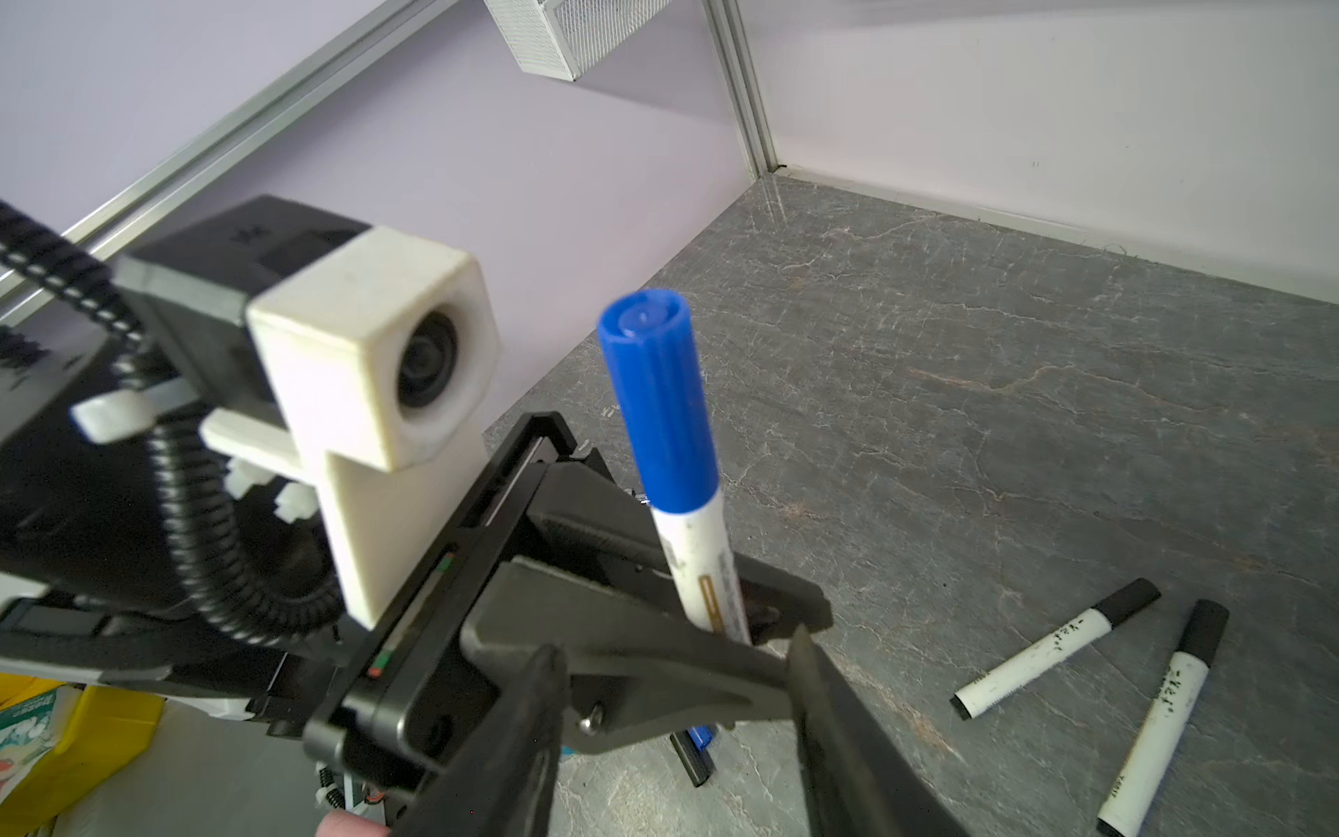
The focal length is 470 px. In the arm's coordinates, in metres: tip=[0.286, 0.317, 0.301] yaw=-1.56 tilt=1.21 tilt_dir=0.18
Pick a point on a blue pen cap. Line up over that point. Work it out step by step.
Blue pen cap: at (648, 344)
Where the gripper would land: (699, 686)
Offset right in the picture ≈ 0.021 m, after correcting for the viewing angle (in raw pixels, the point is left of the landing spot)
Offset up in the picture ≈ 0.024 m
Picture right, in the arm's axes = (cos(yaw), sin(yaw)) = (cos(-1.56), sin(-1.56)) = (0.011, -1.000)
Picture up, in the arm's axes = (-sin(yaw), cos(yaw)) = (1.000, 0.011)
Move = offset right × picture right + offset up × picture up = 0.021 × (0.011, -1.000) + 0.024 × (1.000, 0.011) = (0.024, -0.021) m
Target = tip + move = (0.286, 0.317) + (0.024, -0.021) = (0.310, 0.296) m
Length of the move = √(0.024² + (-0.021)²) = 0.032 m
Lined up before moving (within 0.02 m)? 0.032 ≥ 0.02, so no
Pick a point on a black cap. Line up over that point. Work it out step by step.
Black cap: at (1206, 623)
Where the gripper would land: (699, 686)
Offset right in the picture ≈ 0.207 m
Offset up in the picture ≈ 0.057 m
Picture right, in the arm's axes = (cos(yaw), sin(yaw)) = (cos(-1.56), sin(-1.56)) = (0.011, -1.000)
Picture up, in the arm's axes = (-sin(yaw), cos(yaw)) = (1.000, 0.011)
Move = offset right × picture right + offset up × picture up = 0.207 × (0.011, -1.000) + 0.057 × (1.000, 0.011) = (0.059, -0.206) m
Target = tip + move = (0.286, 0.317) + (0.059, -0.206) = (0.345, 0.111) m
Length of the move = √(0.059² + (-0.206)²) = 0.214 m
Lined up before moving (within 0.02 m)? 0.214 ≥ 0.02, so no
